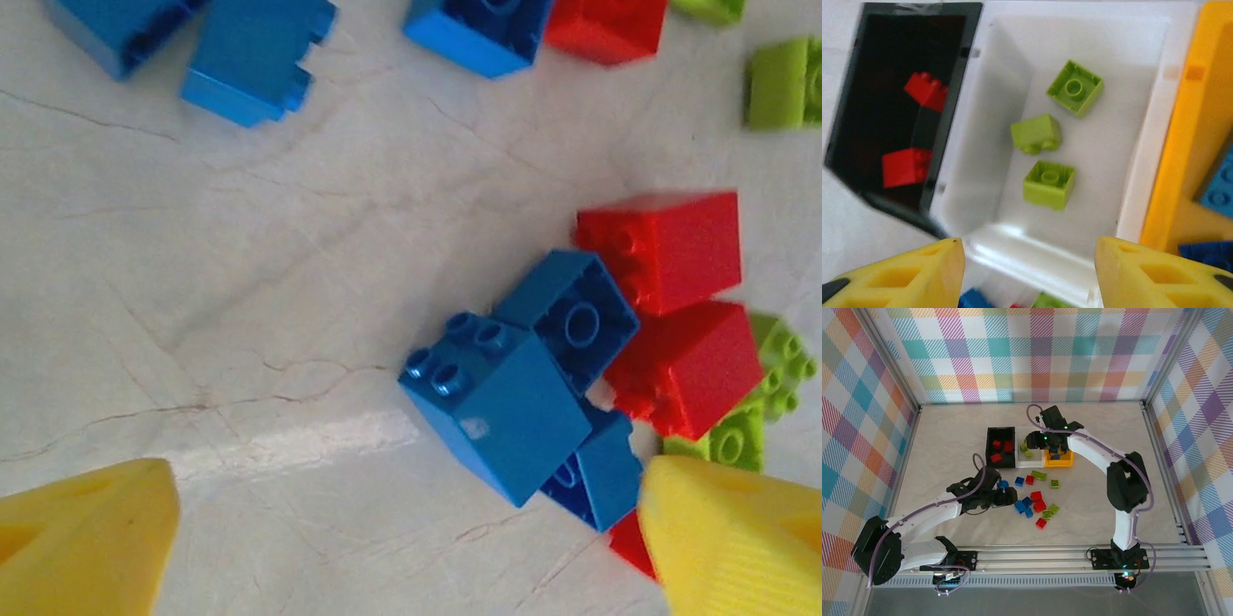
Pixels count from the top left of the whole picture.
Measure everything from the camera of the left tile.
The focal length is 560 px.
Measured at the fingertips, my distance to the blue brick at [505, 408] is 58 mm.
